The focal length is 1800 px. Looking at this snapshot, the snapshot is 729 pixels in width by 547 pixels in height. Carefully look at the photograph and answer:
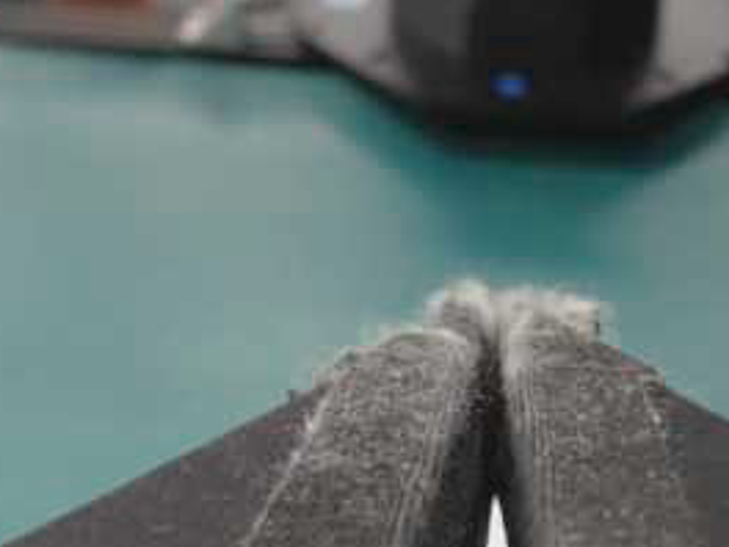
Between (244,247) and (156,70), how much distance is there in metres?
0.158

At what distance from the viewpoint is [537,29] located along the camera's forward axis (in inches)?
29.71

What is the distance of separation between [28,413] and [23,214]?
130 mm

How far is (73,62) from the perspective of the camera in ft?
2.761

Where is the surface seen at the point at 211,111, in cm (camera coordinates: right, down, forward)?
(-6.7, -7.1, 80.1)

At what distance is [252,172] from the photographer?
0.756 metres

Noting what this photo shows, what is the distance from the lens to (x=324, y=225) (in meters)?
0.723

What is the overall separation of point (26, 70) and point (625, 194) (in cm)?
28.2

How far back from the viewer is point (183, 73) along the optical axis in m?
0.832

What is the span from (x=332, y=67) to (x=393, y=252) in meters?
0.161

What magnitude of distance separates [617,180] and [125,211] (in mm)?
204

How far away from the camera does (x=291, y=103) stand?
2.655ft

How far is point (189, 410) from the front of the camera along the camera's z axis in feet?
2.041

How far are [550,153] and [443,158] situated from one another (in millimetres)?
47

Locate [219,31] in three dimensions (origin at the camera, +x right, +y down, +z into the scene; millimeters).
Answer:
(-67, -112, 842)

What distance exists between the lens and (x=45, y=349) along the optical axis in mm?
652

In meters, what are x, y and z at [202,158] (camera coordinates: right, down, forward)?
(-0.068, -0.048, 0.765)

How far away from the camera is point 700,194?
29.37 inches
